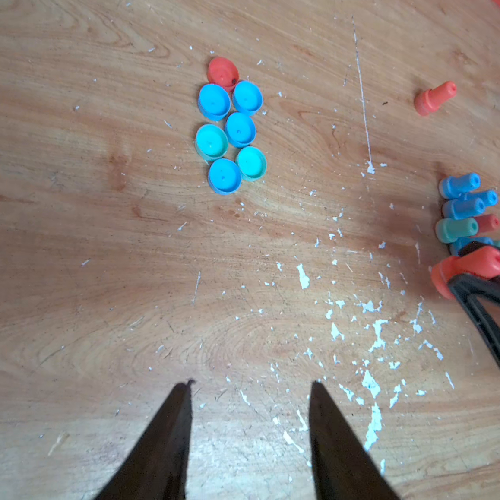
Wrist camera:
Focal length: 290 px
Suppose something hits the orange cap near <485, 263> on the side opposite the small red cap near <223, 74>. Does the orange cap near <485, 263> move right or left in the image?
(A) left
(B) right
A
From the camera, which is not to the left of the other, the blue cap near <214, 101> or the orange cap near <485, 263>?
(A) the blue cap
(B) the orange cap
B
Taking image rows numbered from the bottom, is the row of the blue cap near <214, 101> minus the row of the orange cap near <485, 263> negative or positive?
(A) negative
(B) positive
B
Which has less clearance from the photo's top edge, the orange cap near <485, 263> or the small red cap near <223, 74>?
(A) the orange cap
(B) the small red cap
B
